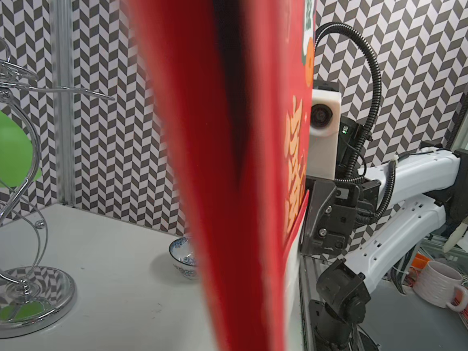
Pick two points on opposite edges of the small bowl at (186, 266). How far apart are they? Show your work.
True size: about 9.7 cm
Opposite edges: (177, 239), (190, 279)
Size in pixels = sqrt((190 - 177)^2 + (279 - 239)^2) = 42 px
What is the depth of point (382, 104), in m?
0.676
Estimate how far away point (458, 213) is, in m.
0.466
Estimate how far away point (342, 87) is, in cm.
67.1
